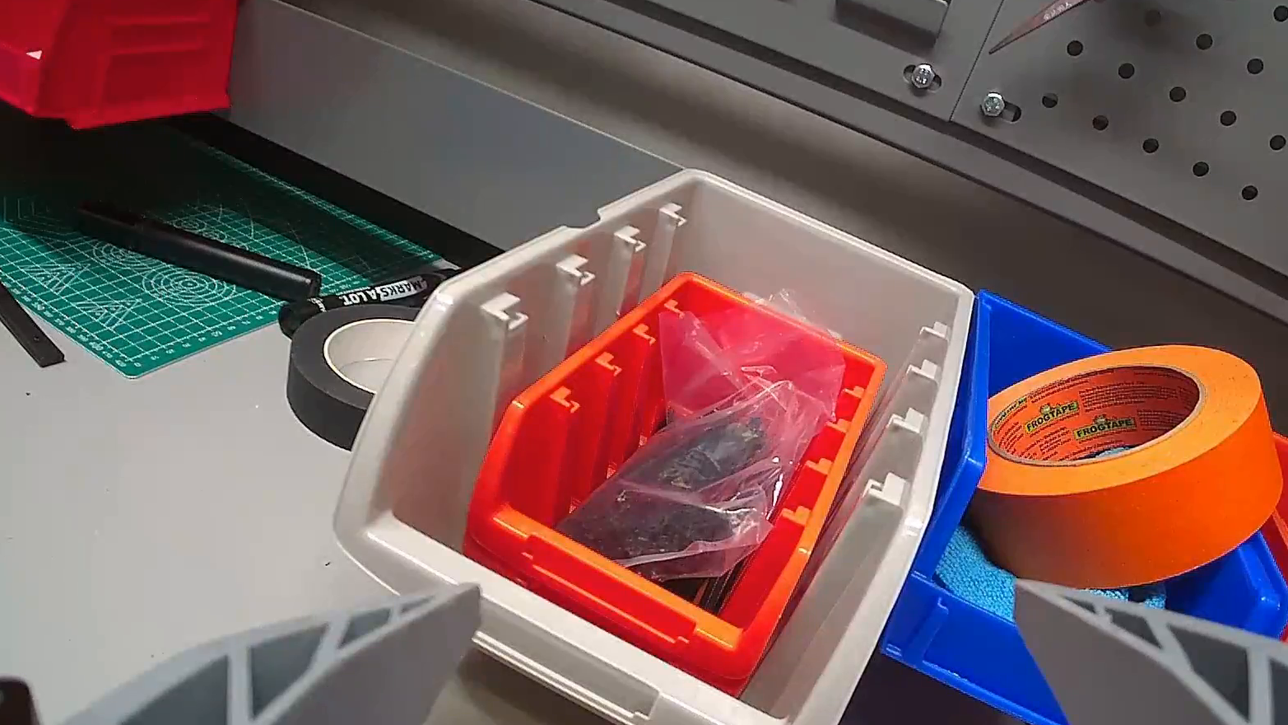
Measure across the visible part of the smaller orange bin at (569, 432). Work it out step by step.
True size: about 10.1 cm
Edges: (519, 394), (821, 533)
Apparent size = sqrt((821 - 519)^2 + (533 - 394)^2) = 332 px
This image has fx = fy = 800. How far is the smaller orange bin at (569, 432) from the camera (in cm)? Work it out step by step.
Distance = focal length * true size / apparent size = 800 * 10.1 / 332 = 24.3 cm
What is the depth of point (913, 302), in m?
0.373
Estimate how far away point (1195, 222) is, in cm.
36.0
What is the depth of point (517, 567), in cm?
24.1
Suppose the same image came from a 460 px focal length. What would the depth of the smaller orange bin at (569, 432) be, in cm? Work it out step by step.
Distance = focal length * true size / apparent size = 460 * 10.1 / 332 = 14.0 cm
